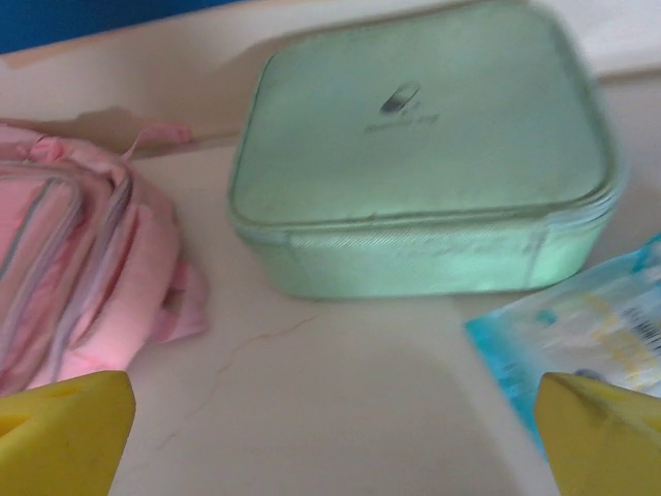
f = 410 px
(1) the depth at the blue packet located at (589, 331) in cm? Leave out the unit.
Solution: 26.0
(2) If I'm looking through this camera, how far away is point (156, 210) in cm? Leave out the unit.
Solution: 36.2
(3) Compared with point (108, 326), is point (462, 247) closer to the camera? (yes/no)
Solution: Yes
